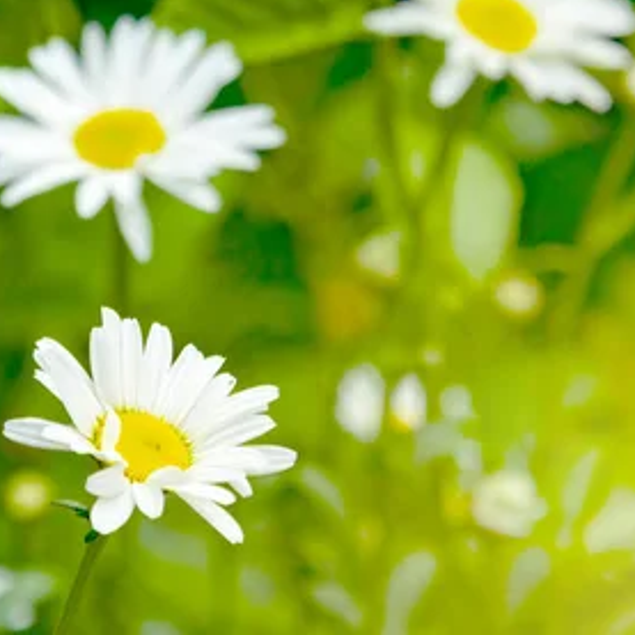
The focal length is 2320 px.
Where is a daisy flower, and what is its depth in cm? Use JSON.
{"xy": [120, 124], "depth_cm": 36.4}
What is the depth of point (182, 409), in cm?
28.5
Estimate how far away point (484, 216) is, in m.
0.434
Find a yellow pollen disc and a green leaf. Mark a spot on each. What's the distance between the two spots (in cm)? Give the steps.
Yellow pollen disc: at (118, 138), depth ≈ 36.1 cm
Green leaf: at (260, 12), depth ≈ 38.2 cm
Difference in the image plane ≈ 3.1 cm
Depth difference = 38.2 − 36.1 = 2.1 cm
Straight-line distance = √(difference in the image plane² + depth difference²) = √(3.1² + 2.1²) = 3.7 cm
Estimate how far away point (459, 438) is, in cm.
40.8
